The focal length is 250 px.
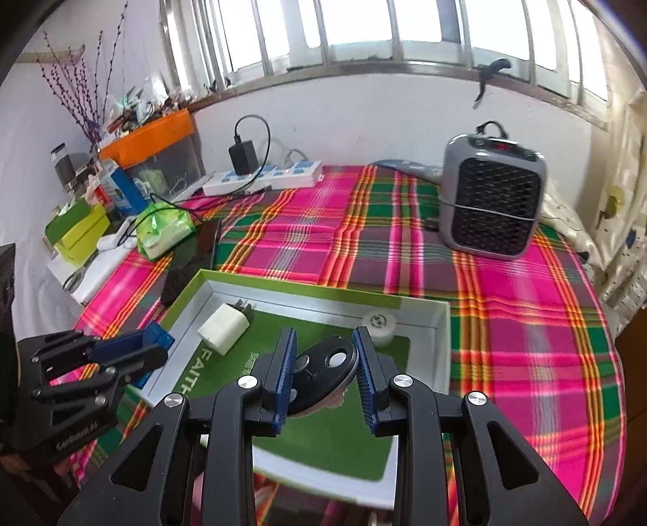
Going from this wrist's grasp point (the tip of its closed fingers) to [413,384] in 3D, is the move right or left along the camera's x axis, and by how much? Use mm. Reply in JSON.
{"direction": "right", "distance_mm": 30}

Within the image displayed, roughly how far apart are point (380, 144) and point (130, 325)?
1.731 ft

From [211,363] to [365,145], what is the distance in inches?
18.41

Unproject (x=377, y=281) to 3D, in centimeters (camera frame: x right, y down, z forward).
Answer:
(5.5, 1.0, 24.4)

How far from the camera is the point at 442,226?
0.247 metres

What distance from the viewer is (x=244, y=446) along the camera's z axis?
2.09 inches

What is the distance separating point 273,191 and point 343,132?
0.634 feet

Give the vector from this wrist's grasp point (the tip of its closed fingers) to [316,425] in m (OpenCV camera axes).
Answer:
(-0.005, 0.072, 0.022)

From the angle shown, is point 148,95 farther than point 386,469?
Yes

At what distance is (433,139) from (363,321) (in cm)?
40.4

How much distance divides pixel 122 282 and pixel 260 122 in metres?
0.442

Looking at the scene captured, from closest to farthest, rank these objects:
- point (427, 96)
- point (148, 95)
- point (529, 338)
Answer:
point (529, 338), point (427, 96), point (148, 95)

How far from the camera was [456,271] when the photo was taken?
0.767 ft

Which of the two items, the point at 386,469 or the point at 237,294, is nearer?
the point at 386,469

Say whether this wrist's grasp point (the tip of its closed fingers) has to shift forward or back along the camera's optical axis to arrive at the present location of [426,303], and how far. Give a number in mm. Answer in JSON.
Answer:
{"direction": "forward", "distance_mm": 45}

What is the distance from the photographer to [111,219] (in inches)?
18.94

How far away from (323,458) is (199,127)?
2.393ft

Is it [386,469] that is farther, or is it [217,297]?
[217,297]

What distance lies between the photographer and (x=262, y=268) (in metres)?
0.281

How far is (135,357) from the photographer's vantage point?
12.3 cm

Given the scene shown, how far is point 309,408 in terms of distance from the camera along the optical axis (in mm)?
92

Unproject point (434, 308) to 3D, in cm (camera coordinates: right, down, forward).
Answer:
(8.6, 2.8, 17.5)

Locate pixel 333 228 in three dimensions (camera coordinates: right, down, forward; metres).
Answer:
(0.014, -0.054, 0.310)

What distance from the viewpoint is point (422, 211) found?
0.323 m

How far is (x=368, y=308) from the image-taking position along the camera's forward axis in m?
0.199

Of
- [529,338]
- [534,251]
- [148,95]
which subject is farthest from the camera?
[148,95]

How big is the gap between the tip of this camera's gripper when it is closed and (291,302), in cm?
10.1
